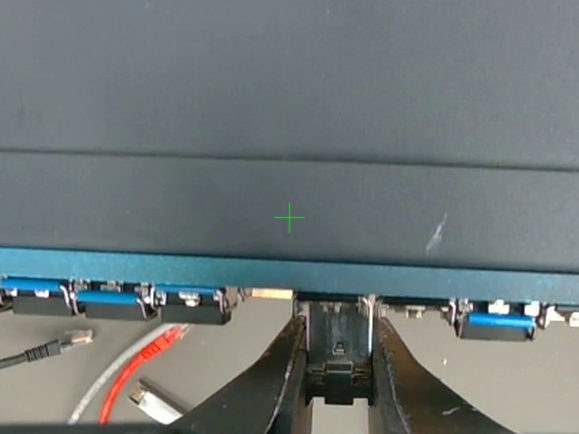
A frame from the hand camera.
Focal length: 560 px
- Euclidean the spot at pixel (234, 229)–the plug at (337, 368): 5 centimetres
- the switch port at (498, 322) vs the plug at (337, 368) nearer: The switch port
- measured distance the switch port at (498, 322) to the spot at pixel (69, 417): 39 centimetres
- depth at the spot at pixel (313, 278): 9 centimetres
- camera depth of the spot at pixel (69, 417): 40 centimetres
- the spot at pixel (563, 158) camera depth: 8 centimetres
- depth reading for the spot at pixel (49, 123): 9 centimetres
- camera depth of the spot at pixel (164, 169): 9 centimetres
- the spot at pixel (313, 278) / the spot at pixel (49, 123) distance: 5 centimetres
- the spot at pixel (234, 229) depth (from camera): 9 centimetres
